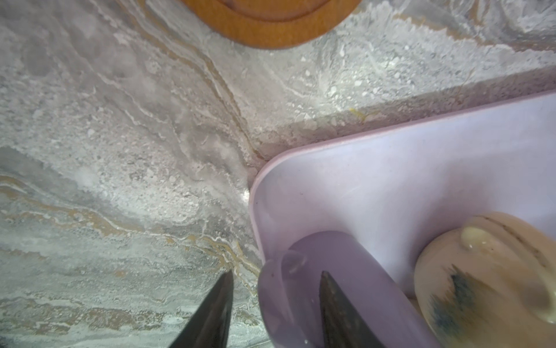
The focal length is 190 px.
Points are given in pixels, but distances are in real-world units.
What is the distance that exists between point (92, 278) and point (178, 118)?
0.13 meters

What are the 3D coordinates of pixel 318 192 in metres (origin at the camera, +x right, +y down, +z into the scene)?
(0.030, 0.014, 0.137)

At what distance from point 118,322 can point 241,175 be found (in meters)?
0.17

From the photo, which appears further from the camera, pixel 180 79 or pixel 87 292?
pixel 87 292

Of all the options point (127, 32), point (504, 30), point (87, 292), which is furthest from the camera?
point (87, 292)

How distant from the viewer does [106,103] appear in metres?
0.10

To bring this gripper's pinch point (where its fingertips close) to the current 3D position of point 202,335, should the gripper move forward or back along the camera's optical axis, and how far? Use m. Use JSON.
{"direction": "back", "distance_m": 0.035}

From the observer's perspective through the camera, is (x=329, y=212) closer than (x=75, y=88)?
No

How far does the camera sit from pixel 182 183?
0.12m

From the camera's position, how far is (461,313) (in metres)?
0.13

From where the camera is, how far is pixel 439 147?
13.7 centimetres

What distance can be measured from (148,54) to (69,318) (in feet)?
0.66

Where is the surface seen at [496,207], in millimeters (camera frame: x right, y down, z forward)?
(198, 31, 174)

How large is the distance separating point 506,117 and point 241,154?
7.26 inches

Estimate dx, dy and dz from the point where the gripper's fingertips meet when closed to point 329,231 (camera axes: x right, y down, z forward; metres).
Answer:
(0.042, -0.006, 0.059)

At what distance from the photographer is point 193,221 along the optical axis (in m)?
0.14

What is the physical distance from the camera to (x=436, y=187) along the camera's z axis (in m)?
0.15

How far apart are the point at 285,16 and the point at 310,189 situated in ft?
0.30

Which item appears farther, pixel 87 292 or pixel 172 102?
pixel 87 292

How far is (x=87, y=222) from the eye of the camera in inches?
4.89

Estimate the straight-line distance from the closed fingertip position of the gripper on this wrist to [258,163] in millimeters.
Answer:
64

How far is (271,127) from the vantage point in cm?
11.7

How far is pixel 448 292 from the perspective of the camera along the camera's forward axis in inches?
5.46

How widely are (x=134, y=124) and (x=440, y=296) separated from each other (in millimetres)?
229

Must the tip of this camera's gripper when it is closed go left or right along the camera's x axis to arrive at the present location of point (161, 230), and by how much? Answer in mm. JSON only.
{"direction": "left", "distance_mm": 79}

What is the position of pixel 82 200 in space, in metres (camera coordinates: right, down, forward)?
(-0.118, 0.017, 0.118)

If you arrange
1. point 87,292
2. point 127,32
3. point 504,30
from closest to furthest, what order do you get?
point 127,32 → point 504,30 → point 87,292
